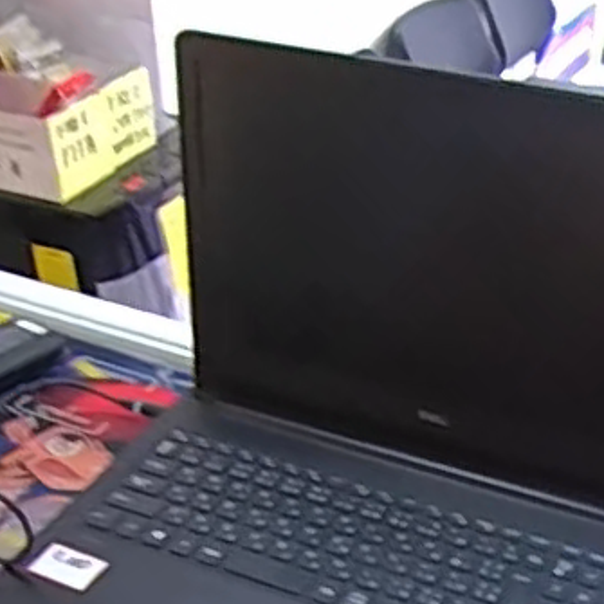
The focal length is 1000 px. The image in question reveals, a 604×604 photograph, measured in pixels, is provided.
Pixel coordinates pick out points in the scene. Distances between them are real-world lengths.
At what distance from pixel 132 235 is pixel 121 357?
0.38m

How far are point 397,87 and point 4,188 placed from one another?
23.93 inches

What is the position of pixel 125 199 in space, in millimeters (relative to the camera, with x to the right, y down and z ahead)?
(-190, -109, 1152)

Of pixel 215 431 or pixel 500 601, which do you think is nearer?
pixel 500 601

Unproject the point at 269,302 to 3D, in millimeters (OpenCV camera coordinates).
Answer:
(-21, 1, 695)

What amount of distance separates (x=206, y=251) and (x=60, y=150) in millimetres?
415

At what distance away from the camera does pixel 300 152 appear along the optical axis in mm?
636

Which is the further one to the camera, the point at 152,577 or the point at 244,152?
the point at 244,152

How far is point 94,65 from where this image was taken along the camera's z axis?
1144mm

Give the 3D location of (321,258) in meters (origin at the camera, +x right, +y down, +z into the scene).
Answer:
(0.014, -0.027, 0.668)

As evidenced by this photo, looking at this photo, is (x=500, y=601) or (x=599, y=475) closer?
(x=500, y=601)

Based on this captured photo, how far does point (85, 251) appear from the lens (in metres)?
1.09

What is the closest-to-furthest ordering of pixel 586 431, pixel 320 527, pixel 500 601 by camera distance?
pixel 500 601 < pixel 320 527 < pixel 586 431

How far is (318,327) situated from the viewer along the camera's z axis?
0.69 meters

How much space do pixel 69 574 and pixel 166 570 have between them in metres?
0.05

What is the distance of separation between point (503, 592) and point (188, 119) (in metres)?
0.35

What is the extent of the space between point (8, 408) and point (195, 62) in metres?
0.27

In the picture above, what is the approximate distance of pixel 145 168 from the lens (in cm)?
119.0

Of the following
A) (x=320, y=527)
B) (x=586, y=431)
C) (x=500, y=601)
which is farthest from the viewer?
(x=586, y=431)

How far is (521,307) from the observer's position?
0.66 metres

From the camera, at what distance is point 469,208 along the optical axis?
2.090 feet

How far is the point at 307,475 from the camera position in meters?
0.64

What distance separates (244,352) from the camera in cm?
70.8
